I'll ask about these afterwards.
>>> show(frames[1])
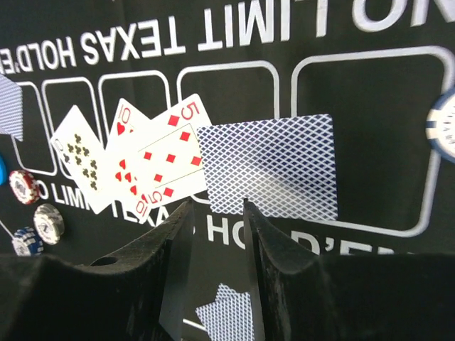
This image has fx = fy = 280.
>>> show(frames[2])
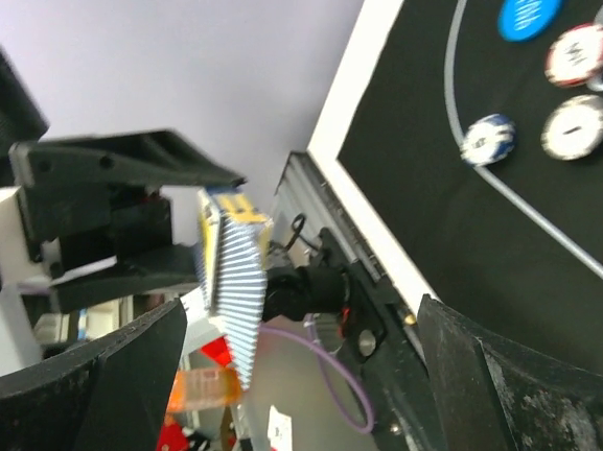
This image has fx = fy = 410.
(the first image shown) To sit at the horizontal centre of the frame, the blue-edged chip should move left.
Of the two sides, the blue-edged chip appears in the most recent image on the right.
